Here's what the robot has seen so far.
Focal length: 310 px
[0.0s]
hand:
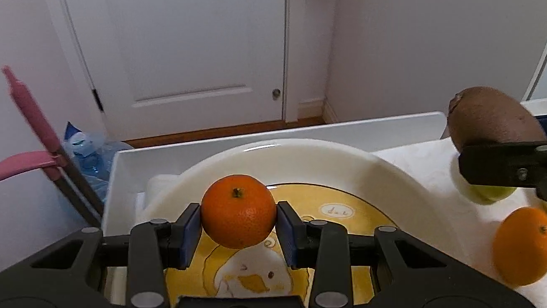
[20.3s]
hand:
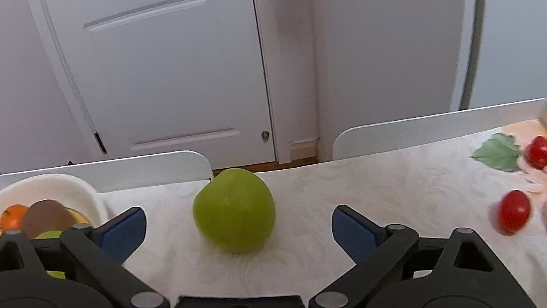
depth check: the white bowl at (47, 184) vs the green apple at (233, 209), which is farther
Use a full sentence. Between the white bowl at (47, 184) and the green apple at (233, 209), the one lying at greater depth is the white bowl.
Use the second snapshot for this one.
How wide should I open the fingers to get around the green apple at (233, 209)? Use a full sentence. The width across the green apple at (233, 209) works out to 2 in.
